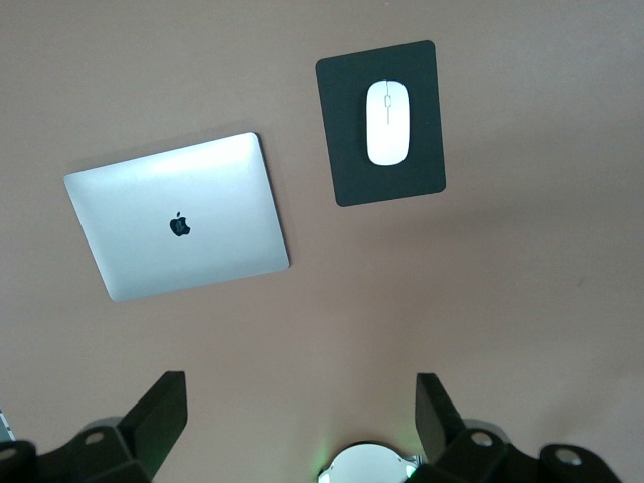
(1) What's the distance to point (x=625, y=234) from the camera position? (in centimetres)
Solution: 59.3 cm
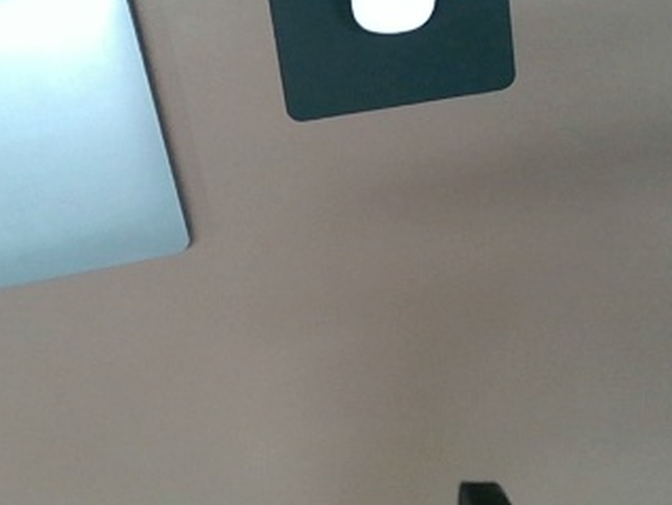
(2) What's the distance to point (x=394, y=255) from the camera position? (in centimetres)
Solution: 63.0 cm
